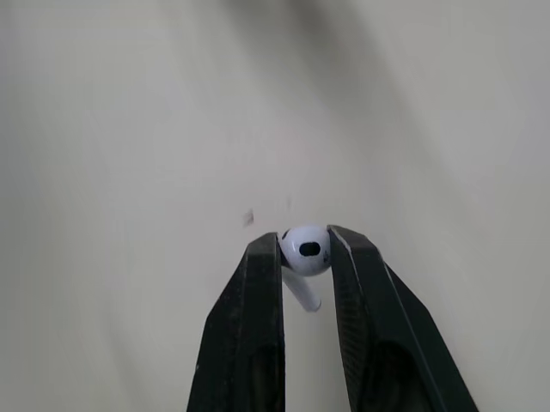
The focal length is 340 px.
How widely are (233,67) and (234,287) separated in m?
0.139

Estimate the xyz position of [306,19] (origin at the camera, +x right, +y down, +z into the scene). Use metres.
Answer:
(0.017, -0.105, 0.186)

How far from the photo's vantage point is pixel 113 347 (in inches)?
5.26

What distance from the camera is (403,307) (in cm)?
6.5

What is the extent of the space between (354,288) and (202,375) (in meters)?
0.034

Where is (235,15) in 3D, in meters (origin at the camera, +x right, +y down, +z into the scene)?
(-0.022, -0.105, 0.182)

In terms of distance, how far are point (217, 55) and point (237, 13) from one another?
28 millimetres

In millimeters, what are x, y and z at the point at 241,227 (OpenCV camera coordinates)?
(-16, 10, 158)

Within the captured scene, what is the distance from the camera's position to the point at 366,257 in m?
0.075

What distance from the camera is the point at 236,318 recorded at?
6.6 cm

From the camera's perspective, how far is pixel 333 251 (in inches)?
3.53

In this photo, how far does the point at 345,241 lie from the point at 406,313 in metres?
0.024

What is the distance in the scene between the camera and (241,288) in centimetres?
7.2

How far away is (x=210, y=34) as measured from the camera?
0.588 feet

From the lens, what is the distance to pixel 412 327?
6.2 centimetres

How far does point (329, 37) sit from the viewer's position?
185 millimetres
